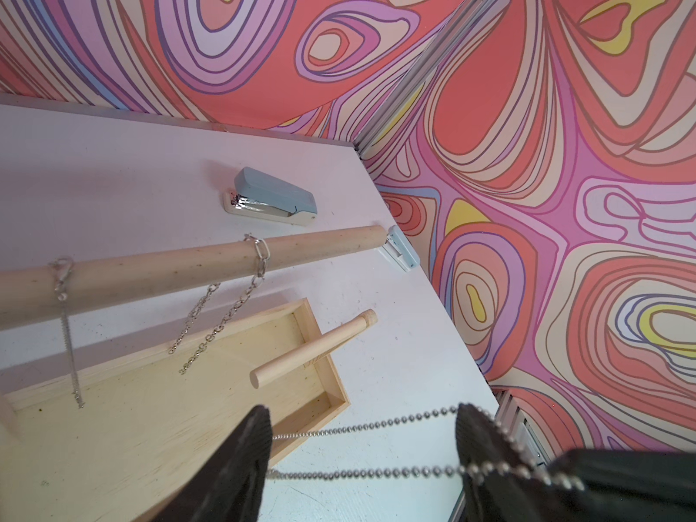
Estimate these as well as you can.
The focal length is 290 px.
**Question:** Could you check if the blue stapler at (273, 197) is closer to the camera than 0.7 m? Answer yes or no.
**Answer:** Yes.

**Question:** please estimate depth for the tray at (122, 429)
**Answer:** 280 mm.

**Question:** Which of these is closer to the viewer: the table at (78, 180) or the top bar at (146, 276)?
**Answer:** The top bar.

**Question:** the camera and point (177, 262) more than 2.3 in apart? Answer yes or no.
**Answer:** Yes.

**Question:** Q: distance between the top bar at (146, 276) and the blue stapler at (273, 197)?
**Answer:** 354 mm.

